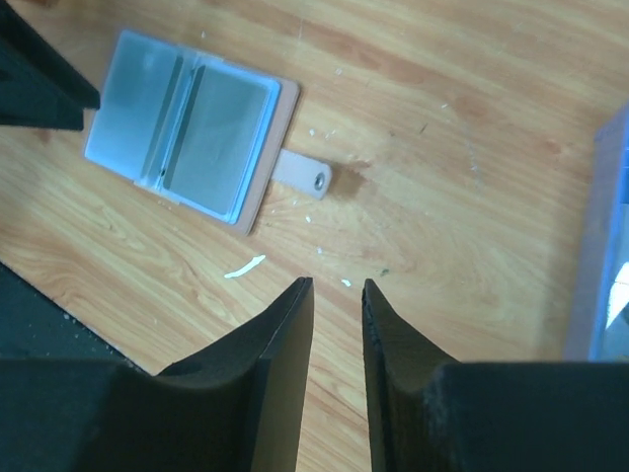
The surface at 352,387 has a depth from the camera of 10.7in.
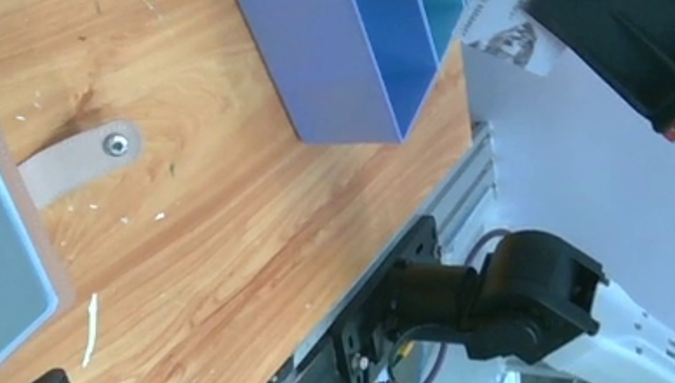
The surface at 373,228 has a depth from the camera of 23.8in.
